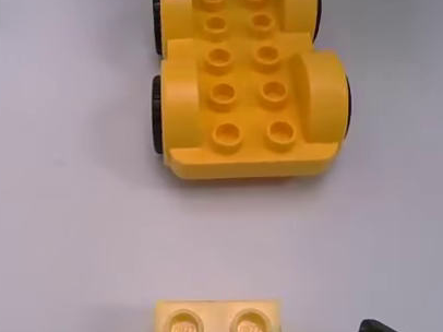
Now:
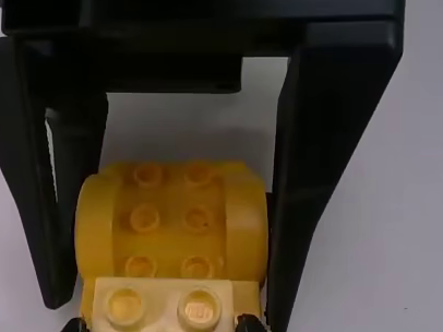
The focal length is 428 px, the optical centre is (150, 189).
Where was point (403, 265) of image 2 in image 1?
[410, 52]
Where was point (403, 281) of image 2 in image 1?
[410, 62]
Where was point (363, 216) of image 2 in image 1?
[377, 22]
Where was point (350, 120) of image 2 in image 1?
moved
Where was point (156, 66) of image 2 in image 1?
out of view
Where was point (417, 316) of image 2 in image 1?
[421, 83]
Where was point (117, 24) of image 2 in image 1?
out of view
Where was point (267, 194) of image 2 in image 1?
moved
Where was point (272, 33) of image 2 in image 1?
moved
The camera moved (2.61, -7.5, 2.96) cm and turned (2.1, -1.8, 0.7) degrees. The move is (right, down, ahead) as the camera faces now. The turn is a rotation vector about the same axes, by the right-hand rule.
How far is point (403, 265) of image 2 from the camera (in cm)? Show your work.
Match in image 1: (410, 52)
Lens distortion: small
Without the rotation = (410, 52) rotated by (-2.1, 1.8, -0.7) degrees = (424, 63)
Disparity in y = 63 - 265 = -202 px
Pixels from centre = 63 - 189 = -126 px
Depth = (focal length × move down - pixels from centre × move ahead) / disparity = (428 × (-7.5) - (-126) × 2.96) / (-202) = (-3210 - (-372.96)) / (-202) = -2837.04 / (-202) = 14.0 cm
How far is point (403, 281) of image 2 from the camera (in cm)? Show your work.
Match in image 1: (410, 62)
Lens distortion: small
Without the rotation = (410, 62) rotated by (-2.1, 1.8, -0.7) degrees = (424, 73)
Disparity in y = 73 - 281 = -208 px
Pixels from centre = 73 - 189 = -116 px
Depth = (focal length × move down - pixels from centre × move ahead) / disparity = (428 × (-7.5) - (-116) × 2.96) / (-208) = (-3210 - (-343.36)) / (-208) = -2866.64 / (-208) = 13.8 cm
